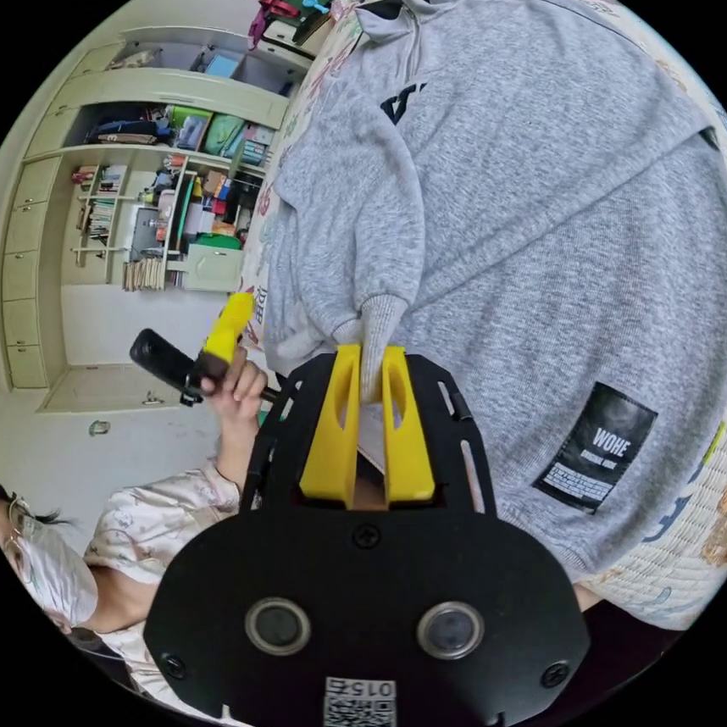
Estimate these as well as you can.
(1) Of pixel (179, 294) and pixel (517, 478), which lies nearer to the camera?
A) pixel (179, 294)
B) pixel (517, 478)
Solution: B) pixel (517, 478)
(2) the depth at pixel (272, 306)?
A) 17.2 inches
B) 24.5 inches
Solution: B) 24.5 inches
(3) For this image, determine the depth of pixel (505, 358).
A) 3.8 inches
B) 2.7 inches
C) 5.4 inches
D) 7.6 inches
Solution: D) 7.6 inches
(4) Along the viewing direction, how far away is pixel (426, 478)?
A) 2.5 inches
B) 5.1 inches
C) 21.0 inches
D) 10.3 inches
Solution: A) 2.5 inches
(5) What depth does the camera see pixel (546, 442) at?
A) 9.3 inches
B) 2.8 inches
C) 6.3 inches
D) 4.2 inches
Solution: C) 6.3 inches
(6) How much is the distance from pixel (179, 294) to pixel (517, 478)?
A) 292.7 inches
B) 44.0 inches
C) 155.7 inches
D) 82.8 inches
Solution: C) 155.7 inches
